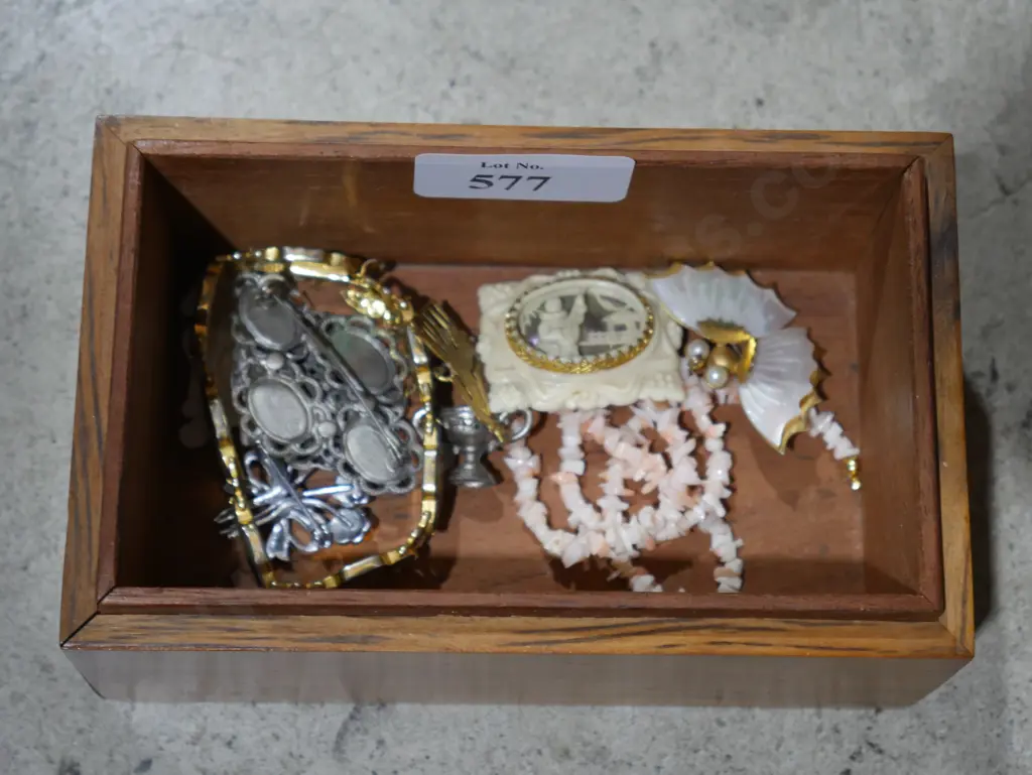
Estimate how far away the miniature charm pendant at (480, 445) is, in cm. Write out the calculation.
Edges: (440, 422), (534, 422)
True span ≈ 2.0 cm
Span in the image = 534 − 440 = 94 px
Focal length ≈ 2330 px
Depth = focal length × true span ÷ span in the image = 2330 × 2.0 ÷ 94 = 49.6 cm
